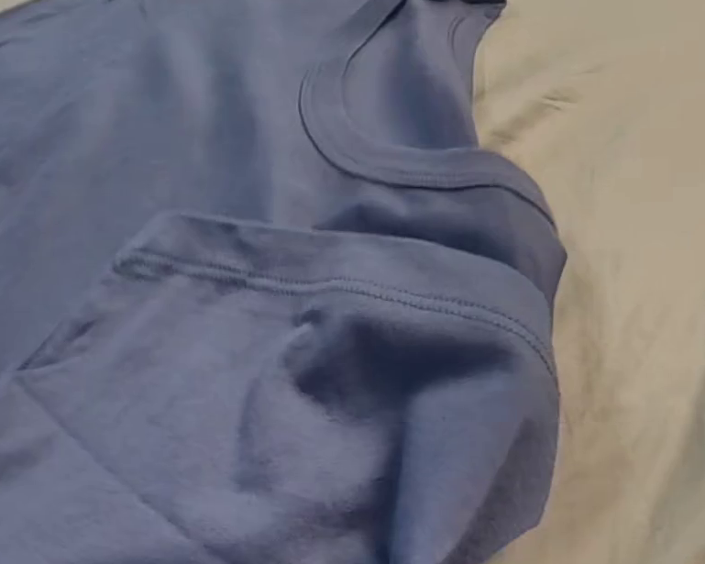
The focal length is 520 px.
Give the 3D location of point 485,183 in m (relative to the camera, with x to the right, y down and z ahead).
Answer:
(0.041, -0.031, 0.159)

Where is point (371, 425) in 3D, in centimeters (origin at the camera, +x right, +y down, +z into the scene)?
(0.5, 3.6, 12.7)

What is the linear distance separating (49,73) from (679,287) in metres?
0.368

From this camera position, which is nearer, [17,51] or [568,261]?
[568,261]

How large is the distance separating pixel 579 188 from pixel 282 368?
125mm

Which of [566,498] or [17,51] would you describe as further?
[17,51]

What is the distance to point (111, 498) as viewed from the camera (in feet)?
0.412

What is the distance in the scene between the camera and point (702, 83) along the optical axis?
22.2 centimetres

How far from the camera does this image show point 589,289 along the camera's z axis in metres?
0.154

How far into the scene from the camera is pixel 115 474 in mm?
130

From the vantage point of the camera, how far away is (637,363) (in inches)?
5.37

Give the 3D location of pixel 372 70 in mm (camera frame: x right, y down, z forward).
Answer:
(8, -101, 239)

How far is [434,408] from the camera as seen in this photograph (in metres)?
0.120

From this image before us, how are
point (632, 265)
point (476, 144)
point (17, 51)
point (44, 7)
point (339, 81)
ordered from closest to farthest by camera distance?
point (632, 265)
point (476, 144)
point (339, 81)
point (17, 51)
point (44, 7)

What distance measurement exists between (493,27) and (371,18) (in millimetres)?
66

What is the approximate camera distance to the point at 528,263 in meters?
0.144

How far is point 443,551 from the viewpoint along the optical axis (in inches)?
3.92

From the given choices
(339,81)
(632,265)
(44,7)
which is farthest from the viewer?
(44,7)

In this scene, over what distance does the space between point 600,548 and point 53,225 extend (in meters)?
0.232

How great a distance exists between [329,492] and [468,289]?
0.061 m

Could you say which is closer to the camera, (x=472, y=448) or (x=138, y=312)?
(x=472, y=448)

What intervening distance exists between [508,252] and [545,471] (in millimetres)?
62

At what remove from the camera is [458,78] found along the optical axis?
21.5cm
